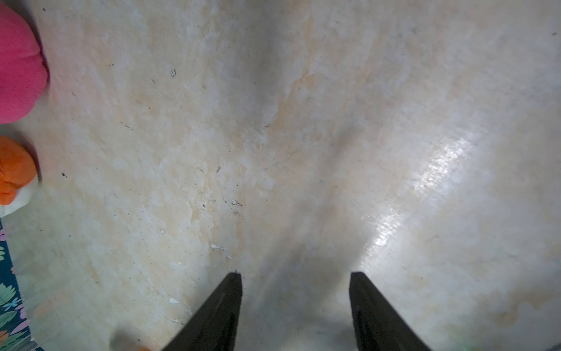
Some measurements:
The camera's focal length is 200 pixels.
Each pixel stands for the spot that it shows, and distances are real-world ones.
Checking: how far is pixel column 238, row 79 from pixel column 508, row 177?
0.194 m
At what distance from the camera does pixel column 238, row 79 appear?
0.157 m
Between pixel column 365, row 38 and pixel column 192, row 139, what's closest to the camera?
pixel column 365, row 38
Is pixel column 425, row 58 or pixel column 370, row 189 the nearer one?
pixel column 425, row 58
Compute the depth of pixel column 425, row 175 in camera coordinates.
0.136 m
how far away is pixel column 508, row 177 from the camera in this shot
0.122 m
